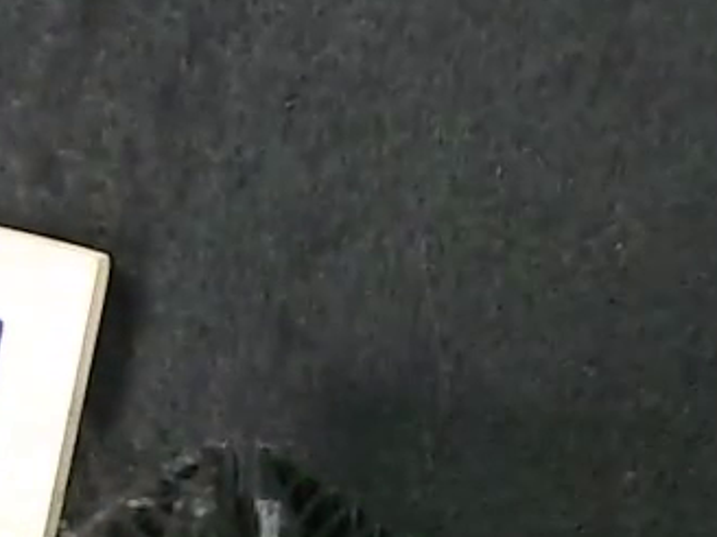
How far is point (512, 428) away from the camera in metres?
0.13

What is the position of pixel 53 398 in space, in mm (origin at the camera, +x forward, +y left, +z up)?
(126, 39, -17)

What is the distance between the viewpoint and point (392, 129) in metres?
0.13

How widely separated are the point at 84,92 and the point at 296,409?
50 millimetres

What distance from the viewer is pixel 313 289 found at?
0.13m

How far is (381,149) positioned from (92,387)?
0.05m

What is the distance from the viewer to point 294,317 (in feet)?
0.43

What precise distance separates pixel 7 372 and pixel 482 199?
6.6 cm

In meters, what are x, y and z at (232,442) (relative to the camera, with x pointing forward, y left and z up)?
(0.132, 0.017, -0.023)

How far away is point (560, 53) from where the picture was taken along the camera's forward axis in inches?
5.19

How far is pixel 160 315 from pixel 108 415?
15 mm

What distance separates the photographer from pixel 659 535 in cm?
13.7

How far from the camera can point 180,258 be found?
0.13 meters

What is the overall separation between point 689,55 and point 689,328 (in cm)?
3.6

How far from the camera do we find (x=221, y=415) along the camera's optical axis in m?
0.13

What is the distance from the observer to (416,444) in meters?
0.13

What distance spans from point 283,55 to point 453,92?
22 mm

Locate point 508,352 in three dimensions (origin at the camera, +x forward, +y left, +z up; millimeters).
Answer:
(134, -20, -11)
